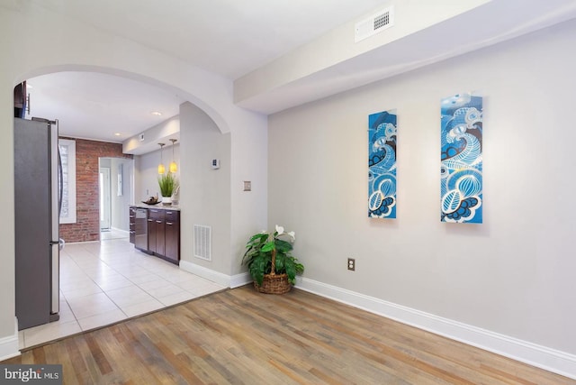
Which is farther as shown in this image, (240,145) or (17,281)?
(240,145)

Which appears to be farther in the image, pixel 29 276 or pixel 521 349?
pixel 29 276

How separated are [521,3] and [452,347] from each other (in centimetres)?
240

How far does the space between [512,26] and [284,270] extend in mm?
3048

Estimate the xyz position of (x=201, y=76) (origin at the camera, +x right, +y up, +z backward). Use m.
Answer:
(-1.01, 1.35, -3.19)

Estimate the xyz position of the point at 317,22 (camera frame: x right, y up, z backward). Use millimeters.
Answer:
(248, 1440, -2324)

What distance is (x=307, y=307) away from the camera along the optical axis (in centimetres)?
291

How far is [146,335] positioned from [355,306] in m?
2.00

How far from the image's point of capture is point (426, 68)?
2.46 metres

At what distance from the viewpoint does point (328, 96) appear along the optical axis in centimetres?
319

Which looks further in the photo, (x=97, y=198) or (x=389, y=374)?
(x=97, y=198)

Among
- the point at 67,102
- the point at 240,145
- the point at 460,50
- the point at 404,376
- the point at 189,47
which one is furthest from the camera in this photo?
the point at 67,102

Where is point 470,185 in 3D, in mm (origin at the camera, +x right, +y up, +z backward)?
(1444, 57, -2176)

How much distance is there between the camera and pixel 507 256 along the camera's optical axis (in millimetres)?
2062

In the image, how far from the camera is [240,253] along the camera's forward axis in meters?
3.61

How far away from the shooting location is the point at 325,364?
76.7 inches

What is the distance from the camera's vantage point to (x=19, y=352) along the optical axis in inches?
79.3

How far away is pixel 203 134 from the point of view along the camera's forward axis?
157 inches

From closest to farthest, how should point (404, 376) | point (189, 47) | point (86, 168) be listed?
point (404, 376), point (189, 47), point (86, 168)

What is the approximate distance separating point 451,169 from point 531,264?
2.82ft

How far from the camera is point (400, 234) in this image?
2.62 metres

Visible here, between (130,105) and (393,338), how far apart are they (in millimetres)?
4970

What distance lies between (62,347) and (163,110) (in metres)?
3.84
